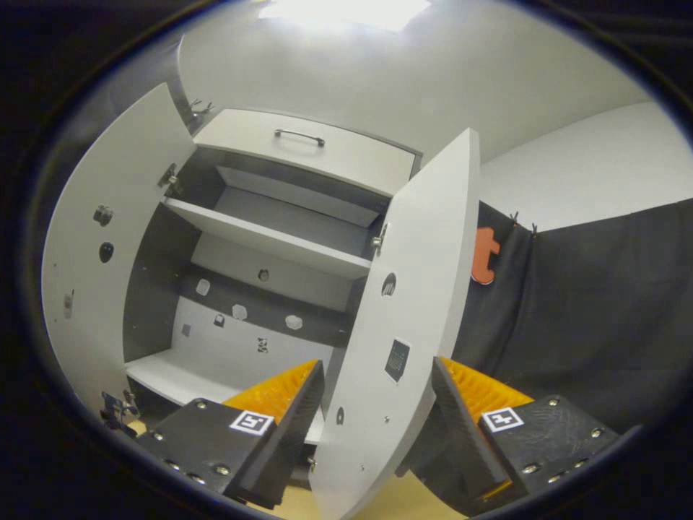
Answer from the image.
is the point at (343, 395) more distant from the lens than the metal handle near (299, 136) Nope.
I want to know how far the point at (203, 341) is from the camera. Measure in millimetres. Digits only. 567
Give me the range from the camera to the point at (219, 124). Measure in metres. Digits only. 0.420
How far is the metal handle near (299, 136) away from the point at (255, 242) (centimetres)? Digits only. 29.8
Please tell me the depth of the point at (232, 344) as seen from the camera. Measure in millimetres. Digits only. 586
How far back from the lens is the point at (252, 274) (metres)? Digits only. 0.640
